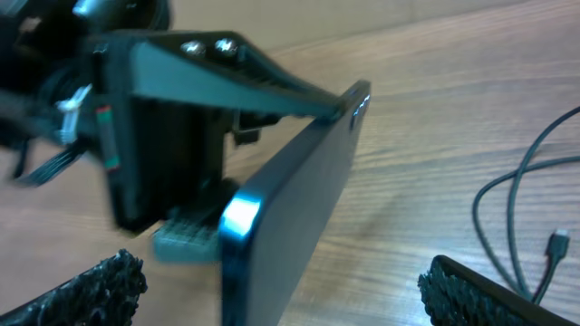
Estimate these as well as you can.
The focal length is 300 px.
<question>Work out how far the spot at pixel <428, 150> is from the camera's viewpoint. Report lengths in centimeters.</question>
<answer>34.9</answer>
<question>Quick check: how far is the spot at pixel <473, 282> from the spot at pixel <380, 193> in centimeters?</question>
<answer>27.4</answer>
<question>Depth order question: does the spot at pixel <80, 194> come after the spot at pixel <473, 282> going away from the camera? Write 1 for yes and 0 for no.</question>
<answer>1</answer>
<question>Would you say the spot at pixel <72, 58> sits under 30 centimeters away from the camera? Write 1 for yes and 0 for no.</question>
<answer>1</answer>
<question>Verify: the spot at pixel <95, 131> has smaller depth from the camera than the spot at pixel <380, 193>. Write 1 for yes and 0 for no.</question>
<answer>1</answer>
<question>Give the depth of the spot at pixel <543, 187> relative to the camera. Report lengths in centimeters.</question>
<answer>28.3</answer>
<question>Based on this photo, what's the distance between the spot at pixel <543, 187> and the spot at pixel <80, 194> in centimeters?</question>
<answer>70.1</answer>
